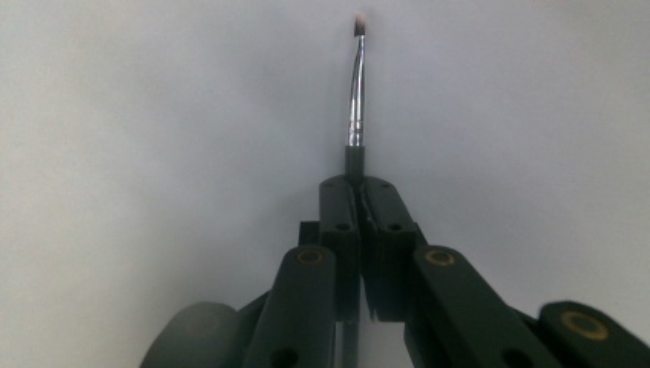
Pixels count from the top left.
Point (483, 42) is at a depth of 9.3 centimeters.
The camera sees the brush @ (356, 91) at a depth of 9.9 centimeters.
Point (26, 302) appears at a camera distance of 12.7 centimeters.
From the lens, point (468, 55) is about 9.5 centimeters away.
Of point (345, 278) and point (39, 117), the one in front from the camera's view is point (345, 278).
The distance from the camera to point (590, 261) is 10.9 centimeters.
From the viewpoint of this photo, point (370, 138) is 10.2 centimeters away.
